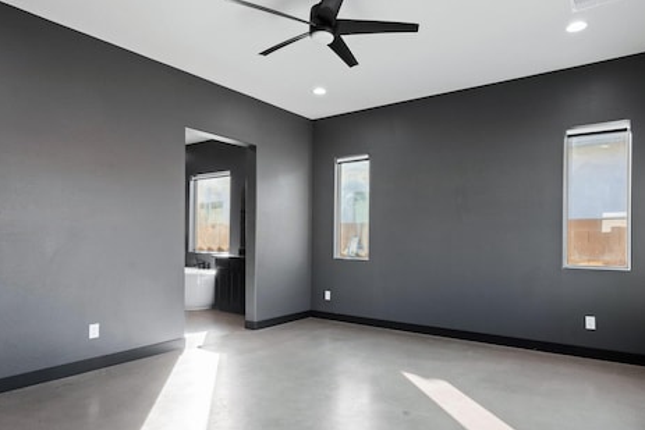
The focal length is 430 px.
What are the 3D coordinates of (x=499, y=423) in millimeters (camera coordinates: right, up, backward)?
(1071, -1263, -2463)

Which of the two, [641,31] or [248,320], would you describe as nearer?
[641,31]

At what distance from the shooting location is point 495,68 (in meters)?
4.15

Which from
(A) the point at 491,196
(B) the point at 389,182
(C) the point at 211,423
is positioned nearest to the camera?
(C) the point at 211,423

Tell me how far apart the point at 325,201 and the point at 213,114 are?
1890 millimetres

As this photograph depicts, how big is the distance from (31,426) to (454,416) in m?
2.52

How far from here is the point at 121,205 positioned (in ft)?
12.8

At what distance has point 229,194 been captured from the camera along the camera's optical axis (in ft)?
22.8

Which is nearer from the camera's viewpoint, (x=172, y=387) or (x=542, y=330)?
(x=172, y=387)

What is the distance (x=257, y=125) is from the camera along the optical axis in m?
5.29

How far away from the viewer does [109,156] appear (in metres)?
3.85

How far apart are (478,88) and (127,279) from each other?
13.1 ft

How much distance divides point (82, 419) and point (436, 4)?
3559 millimetres

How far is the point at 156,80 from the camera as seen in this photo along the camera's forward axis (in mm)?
4249

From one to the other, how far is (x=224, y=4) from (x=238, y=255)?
401 cm

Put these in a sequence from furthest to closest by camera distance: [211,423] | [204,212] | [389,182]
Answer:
[204,212] → [389,182] → [211,423]

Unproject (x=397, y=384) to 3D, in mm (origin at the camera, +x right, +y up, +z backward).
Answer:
(577, -1297, -3173)

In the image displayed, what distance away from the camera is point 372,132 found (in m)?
5.52

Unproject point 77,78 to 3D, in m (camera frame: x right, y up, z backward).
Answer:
(-1.96, 1.09, -3.67)

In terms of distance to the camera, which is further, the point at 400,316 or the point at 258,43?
the point at 400,316

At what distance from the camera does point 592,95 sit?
3.93m

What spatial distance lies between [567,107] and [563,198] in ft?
2.87

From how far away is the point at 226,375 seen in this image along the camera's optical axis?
345 centimetres
